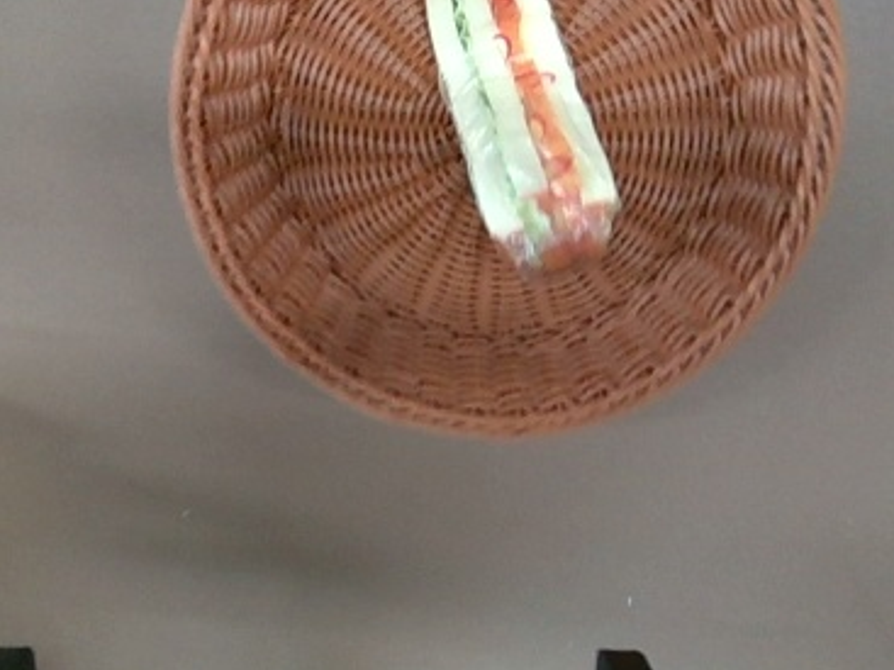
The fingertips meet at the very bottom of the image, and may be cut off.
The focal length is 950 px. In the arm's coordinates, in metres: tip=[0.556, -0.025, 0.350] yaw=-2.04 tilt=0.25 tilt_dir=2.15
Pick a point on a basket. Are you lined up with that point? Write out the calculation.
Basket: at (320, 159)
Where the gripper would land: (447, 219)
Error right in the image ≈ -0.065 m
Error up in the image ≈ 0.028 m
Image right, in the arm's axes = (cos(yaw), sin(yaw)) = (cos(-2.04), sin(-2.04)) = (-0.452, -0.892)
Image up, in the arm's axes = (-sin(yaw), cos(yaw)) = (0.892, -0.452)
Move = error right × image right + error up × image up = -0.065 × (-0.452, -0.892) + 0.028 × (0.892, -0.452) = (0.054, 0.045) m
Goal = tip + move = (0.556, -0.025) + (0.054, 0.045) = (0.610, 0.020) m
Length of the move = √(0.054² + 0.045²) = 0.070 m
Lined up (within 0.02 m)? 0.070 ≥ 0.02, so no
